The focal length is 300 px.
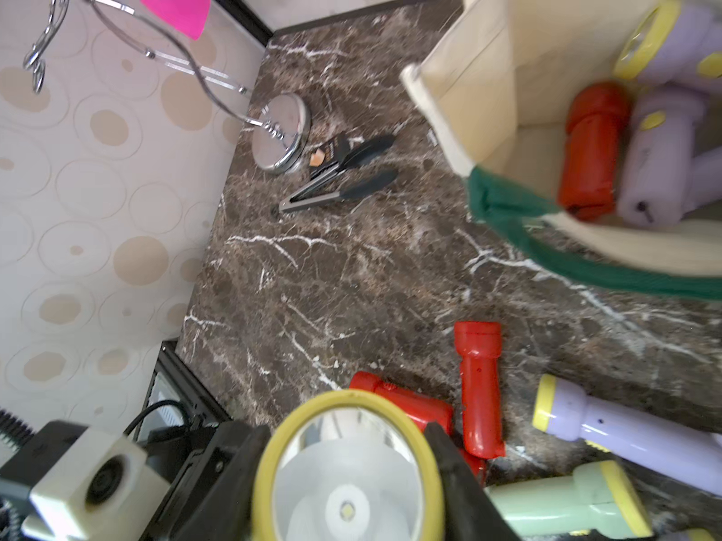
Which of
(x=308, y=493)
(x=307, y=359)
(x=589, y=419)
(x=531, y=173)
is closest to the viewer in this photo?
(x=308, y=493)

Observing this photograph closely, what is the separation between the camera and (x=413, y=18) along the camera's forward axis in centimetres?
45.5

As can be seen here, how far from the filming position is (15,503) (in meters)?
0.123

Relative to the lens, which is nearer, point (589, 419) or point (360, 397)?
point (360, 397)

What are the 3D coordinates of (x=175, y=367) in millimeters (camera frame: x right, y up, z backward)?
(-425, -206, -673)

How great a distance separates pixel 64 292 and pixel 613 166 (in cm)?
83.4

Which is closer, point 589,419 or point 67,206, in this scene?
point 589,419

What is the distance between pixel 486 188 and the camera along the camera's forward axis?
0.457 feet

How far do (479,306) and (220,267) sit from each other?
52.6 centimetres

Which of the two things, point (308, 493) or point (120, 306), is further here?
point (120, 306)

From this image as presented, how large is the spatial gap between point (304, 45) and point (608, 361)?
666mm

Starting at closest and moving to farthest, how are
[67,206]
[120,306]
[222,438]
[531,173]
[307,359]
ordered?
[222,438] < [531,173] < [307,359] < [67,206] < [120,306]

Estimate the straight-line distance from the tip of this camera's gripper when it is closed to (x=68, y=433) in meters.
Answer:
0.146

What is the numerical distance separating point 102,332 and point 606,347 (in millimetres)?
841

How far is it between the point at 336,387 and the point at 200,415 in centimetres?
33.7

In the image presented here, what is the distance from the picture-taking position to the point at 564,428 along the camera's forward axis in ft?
0.847

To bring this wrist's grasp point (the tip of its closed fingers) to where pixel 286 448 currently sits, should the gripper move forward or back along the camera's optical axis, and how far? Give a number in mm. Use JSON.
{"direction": "back", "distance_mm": 18}

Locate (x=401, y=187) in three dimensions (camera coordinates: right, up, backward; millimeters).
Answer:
(55, 108, -423)

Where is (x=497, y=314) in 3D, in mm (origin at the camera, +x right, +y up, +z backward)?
(147, -45, -336)

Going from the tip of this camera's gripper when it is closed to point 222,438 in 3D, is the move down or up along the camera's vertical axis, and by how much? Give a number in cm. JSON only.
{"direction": "down", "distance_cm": 5.9}

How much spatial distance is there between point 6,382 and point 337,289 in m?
0.635

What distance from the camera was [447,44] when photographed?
15.7 cm

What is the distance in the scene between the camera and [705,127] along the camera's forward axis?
0.260 m

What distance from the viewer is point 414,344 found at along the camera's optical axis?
380mm

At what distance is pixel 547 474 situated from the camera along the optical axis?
0.293 metres

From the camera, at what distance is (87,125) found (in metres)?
0.515

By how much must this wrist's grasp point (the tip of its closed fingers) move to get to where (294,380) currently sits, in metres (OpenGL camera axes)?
(-0.102, -0.113, -0.382)
